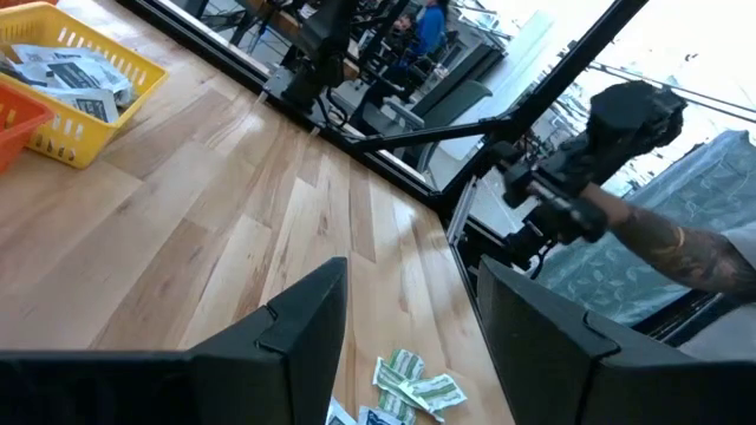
<question>Sweeping sideways from the photo's centre, which direction gets you to the edge without ever passing the red basket at pixel (25,113), right or left?
(a) left
(b) right</question>
<answer>b</answer>
<question>If x were measured rightward from the left edge, which of the red basket at pixel (25,113) and the image centre would have the higher x, the centre or the object?
(a) the object
(b) the centre</question>
<answer>b</answer>
